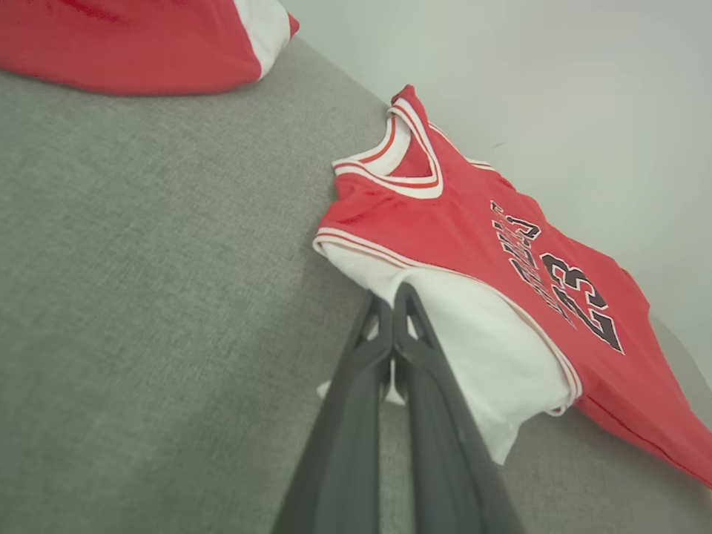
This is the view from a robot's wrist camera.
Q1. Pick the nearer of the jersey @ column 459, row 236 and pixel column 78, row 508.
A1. pixel column 78, row 508

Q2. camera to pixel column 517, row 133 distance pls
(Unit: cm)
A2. 56.5cm

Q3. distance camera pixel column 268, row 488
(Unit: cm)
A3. 12.3cm

